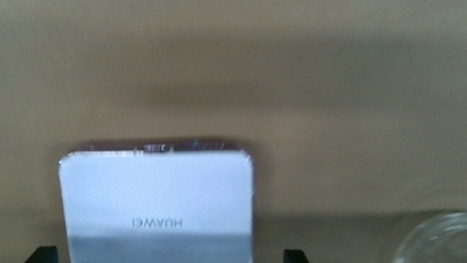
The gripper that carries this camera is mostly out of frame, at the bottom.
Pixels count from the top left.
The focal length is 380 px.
Seen from the gripper's frame, the fingertips reach the pale rectangle at (156, 241) by moving 0.6 cm to the left, 1.3 cm up and 1.2 cm back.
